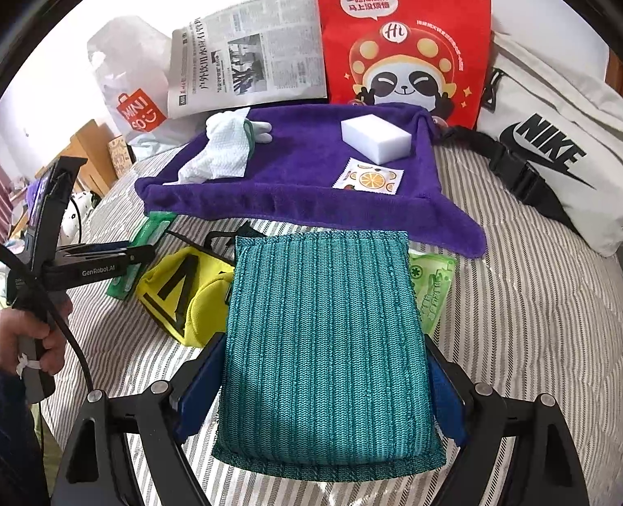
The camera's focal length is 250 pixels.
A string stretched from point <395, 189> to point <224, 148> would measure 202 millimetres.
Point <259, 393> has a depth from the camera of 84 millimetres.
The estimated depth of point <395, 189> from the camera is 236 millimetres.
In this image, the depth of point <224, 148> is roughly 274 millimetres.
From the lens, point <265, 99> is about 348 millimetres away.
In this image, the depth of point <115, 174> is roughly 714 millimetres.
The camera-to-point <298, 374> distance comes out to 88 millimetres.
